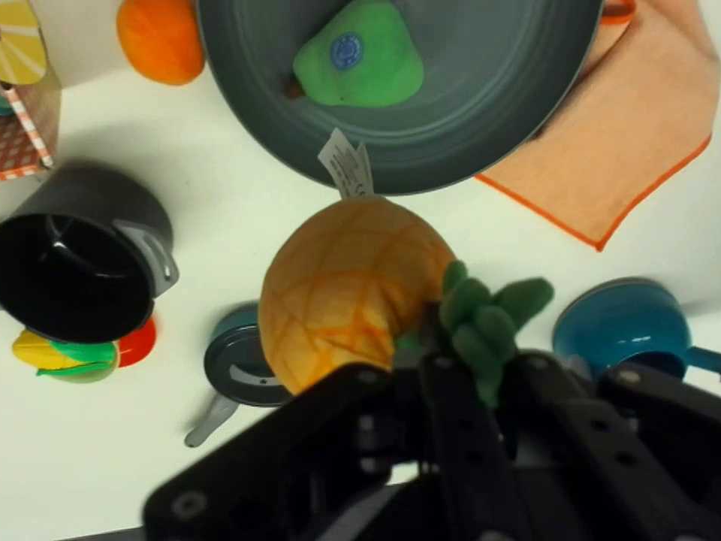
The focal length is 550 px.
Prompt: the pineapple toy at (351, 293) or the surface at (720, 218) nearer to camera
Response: the pineapple toy at (351, 293)

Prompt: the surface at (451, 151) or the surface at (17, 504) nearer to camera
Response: the surface at (451, 151)

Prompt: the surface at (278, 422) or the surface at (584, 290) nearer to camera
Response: the surface at (278, 422)

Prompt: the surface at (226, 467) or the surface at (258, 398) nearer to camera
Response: the surface at (226, 467)

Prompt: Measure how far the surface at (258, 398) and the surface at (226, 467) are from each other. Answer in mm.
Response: 455 mm

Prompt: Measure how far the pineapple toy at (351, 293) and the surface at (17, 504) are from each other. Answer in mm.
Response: 712 mm

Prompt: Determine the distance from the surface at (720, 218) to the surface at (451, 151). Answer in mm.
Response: 276 mm

